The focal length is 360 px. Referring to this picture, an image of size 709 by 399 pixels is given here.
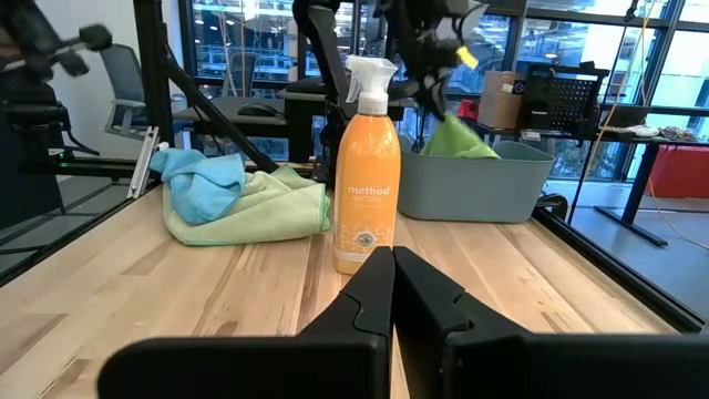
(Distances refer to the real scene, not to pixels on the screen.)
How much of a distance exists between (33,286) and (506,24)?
144.48 inches

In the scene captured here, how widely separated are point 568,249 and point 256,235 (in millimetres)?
476

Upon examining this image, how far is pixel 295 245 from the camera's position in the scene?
51.1cm

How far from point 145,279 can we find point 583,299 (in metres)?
0.518

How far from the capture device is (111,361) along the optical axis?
0.116ft

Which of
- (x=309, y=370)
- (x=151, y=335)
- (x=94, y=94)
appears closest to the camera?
(x=309, y=370)

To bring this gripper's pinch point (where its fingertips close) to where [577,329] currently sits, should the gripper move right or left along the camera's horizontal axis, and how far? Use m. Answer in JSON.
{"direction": "right", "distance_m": 0.220}

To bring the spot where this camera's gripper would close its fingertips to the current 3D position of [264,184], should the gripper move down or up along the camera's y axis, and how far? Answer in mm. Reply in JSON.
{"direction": "up", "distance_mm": 45}

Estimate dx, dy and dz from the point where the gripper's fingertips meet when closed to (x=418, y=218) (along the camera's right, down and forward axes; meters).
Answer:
(0.088, 0.014, 0.514)

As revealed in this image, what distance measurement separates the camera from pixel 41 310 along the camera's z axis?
347 mm

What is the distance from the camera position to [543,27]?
126.38 inches

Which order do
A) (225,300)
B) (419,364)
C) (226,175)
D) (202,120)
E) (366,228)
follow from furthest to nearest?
(202,120)
(226,175)
(366,228)
(225,300)
(419,364)

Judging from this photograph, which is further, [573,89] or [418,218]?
[573,89]

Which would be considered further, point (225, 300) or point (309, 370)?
point (225, 300)

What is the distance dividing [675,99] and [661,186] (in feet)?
3.223

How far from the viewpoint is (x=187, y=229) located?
0.496 metres

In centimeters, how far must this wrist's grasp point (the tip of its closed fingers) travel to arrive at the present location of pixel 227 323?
29.9

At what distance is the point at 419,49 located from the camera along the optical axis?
57.1 cm

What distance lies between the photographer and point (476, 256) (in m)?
0.518

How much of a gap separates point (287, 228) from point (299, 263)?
0.067 meters

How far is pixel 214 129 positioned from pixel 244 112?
1.480 ft

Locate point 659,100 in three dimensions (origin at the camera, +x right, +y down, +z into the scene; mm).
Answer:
(3198, -1066, 3805)

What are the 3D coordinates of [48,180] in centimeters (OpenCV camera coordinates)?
(-213.6, -13.5, 242.0)

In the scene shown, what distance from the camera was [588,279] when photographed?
47.7 cm

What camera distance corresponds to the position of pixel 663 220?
3.291m

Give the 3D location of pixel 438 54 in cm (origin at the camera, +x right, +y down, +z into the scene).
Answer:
(12.1, -22.8, 56.4)

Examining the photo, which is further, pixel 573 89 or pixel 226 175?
pixel 573 89
